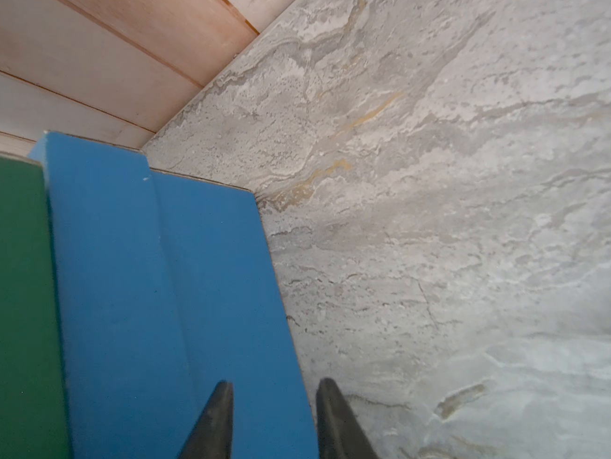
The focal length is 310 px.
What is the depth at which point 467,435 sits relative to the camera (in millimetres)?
141

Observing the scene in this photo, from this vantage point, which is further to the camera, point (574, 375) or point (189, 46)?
point (189, 46)

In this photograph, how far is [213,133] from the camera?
22.2 cm

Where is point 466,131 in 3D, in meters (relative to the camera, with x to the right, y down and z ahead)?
(0.069, -0.040, 0.143)

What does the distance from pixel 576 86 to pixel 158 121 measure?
291 mm

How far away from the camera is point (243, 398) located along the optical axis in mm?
139

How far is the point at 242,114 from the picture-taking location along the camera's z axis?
20.9cm

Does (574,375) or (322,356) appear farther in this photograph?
(322,356)

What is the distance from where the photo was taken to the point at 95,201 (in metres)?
0.107

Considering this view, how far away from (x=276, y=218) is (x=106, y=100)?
0.183m

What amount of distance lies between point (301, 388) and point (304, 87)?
16.0cm

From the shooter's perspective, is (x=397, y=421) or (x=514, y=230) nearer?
(x=514, y=230)

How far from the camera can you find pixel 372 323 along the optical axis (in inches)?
6.35

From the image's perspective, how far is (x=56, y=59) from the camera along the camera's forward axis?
0.201m

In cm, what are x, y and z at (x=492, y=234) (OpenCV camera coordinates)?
(7.7, 0.2, 13.8)

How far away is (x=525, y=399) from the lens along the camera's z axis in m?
0.132

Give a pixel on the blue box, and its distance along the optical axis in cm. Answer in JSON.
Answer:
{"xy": [138, 307], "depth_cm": 10.8}

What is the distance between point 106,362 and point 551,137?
0.176m
